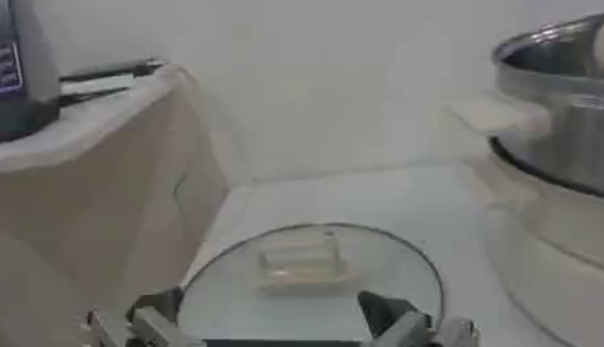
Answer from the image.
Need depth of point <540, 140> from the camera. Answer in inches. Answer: 13.3 inches
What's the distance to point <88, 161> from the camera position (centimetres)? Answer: 81.5 centimetres
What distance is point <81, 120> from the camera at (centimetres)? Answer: 53.4 centimetres
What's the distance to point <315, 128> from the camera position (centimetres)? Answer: 75.7 centimetres
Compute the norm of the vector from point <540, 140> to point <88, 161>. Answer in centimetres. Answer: 74.3 centimetres
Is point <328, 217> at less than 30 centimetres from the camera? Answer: no
